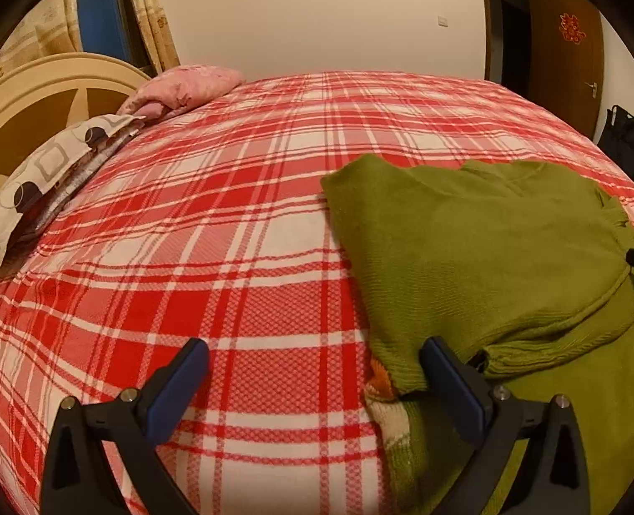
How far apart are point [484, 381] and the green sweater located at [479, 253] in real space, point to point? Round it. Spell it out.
Eight centimetres.
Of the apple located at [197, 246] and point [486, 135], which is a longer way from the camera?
No apple in this image.
